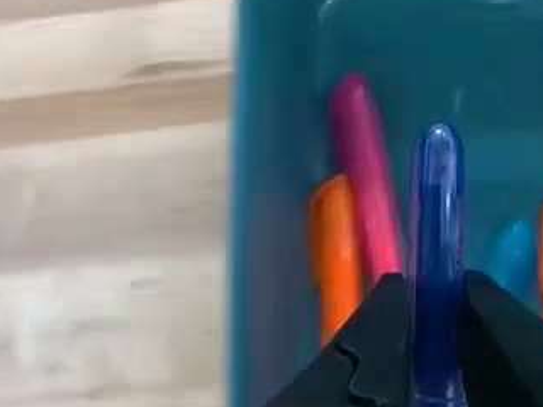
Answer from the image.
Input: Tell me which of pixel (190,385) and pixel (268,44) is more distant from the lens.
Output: pixel (190,385)
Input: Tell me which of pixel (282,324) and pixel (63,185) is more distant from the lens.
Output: pixel (63,185)
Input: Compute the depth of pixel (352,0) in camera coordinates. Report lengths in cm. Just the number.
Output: 18.2
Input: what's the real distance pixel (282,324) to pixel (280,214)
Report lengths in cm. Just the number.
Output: 3.2
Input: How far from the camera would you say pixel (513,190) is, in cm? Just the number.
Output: 16.8
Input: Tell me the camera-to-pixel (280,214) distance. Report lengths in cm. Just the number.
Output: 16.2
